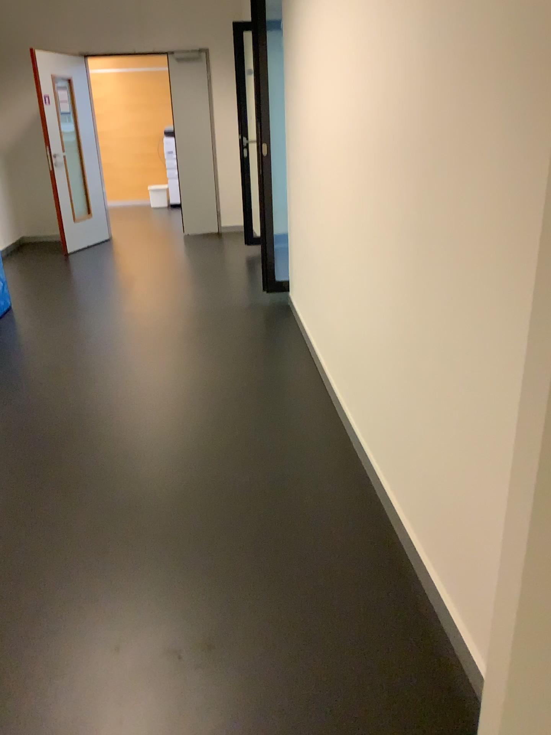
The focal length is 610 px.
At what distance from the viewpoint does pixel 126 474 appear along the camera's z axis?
239 centimetres

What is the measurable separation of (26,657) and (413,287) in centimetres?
142

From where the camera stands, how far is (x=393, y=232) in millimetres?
1858

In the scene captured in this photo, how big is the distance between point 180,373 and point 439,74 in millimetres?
2225

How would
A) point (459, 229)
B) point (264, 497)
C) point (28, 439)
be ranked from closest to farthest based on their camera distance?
point (459, 229), point (264, 497), point (28, 439)

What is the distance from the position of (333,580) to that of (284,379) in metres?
1.51

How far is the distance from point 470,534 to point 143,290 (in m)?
4.00

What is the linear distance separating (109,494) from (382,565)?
40.9 inches

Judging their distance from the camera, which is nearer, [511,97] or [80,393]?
[511,97]

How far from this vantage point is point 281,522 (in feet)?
6.78

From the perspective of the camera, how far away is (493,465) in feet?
4.12

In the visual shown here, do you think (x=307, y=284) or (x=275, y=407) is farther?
(x=307, y=284)

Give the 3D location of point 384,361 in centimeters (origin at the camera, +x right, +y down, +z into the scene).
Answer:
(37, 1, 204)

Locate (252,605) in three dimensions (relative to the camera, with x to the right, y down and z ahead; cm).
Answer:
(-6, 69, 171)

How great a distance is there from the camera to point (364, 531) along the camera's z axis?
6.55 ft

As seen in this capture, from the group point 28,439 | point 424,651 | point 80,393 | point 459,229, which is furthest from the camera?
point 80,393

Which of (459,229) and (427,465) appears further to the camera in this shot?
(427,465)

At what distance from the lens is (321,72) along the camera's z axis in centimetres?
270

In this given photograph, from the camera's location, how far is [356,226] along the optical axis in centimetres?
231

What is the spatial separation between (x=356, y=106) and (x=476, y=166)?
3.49 ft

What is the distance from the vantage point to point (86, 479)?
2.36 m

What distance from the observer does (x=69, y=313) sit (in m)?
4.43

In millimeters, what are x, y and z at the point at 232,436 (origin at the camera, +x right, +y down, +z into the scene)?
(-182, 334, 2646)
